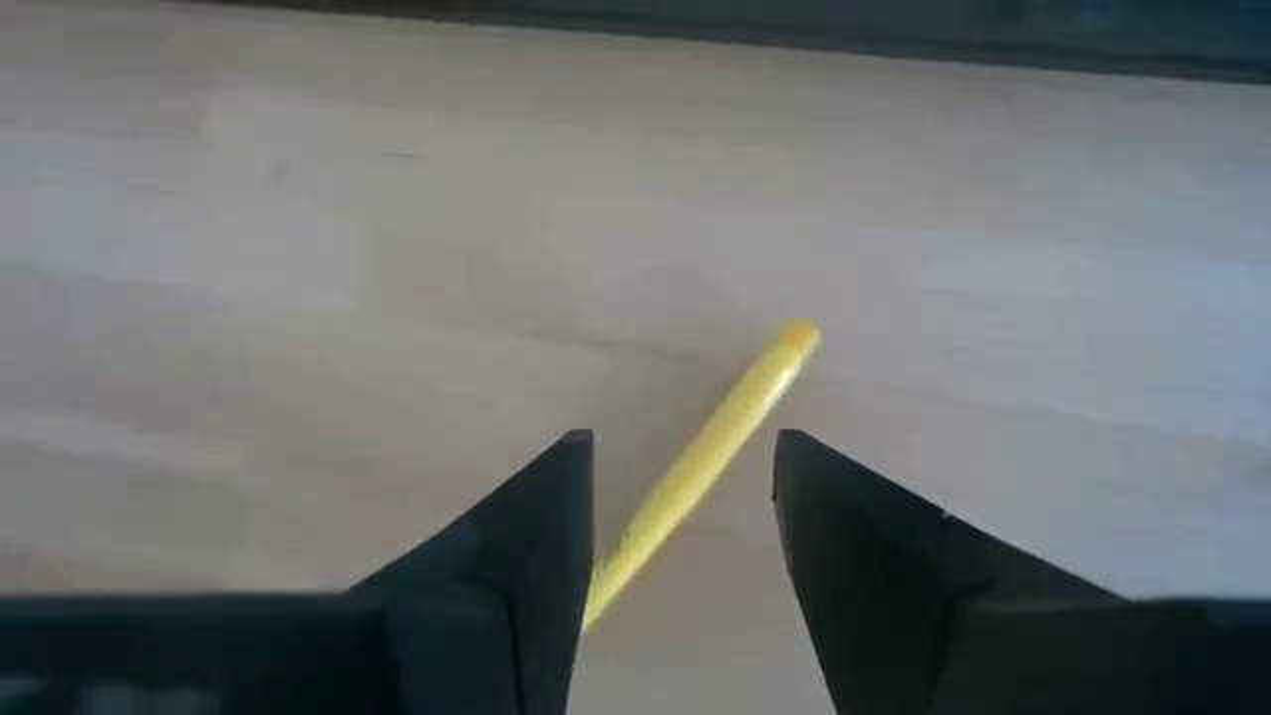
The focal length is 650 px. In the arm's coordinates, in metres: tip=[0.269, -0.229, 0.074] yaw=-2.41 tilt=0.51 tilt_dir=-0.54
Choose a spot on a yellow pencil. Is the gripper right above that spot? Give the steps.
Yellow pencil: pixel (700, 471)
Where the gripper would land: (715, 456)
Offset right in the picture ≈ -0.004 m
Offset up in the picture ≈ -0.003 m
Picture right, in the arm's axes = (cos(yaw), sin(yaw)) = (cos(-2.41), sin(-2.41)) = (-0.744, -0.668)
Picture up, in the arm's axes = (-sin(yaw), cos(yaw)) = (0.668, -0.744)
Move = offset right × picture right + offset up × picture up = -0.004 × (-0.744, -0.668) + (-0.003) × (0.668, -0.744) = (0.001, 0.005) m
Goal = tip + move = (0.269, -0.229) + (0.001, 0.005) = (0.270, -0.224) m
Length of the move = √(0.001² + 0.005²) = 0.005 m
Lined up (within 0.02 m)? 0.005 < 0.02, so yes
